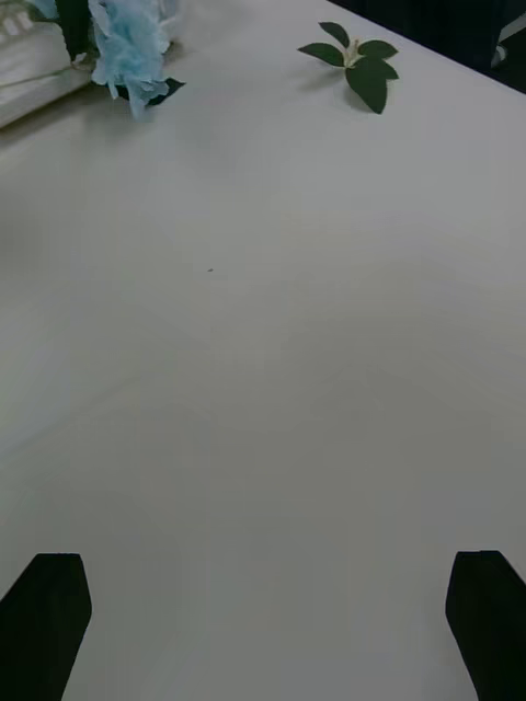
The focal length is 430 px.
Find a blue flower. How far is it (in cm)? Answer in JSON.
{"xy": [130, 45], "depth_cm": 49.7}
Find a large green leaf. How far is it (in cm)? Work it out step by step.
Position in the image: (375, 49)
Opposite edges: (358, 49), (396, 49)
Span in pixels = 396 - 358 = 38 px
Physical span: about 4.2 cm
Depth = focal length * physical span / span in pixels = 430 * 4.2 / 38 = 47.5 cm
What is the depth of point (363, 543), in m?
0.26
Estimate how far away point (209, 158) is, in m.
0.47
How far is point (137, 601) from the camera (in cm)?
26.5
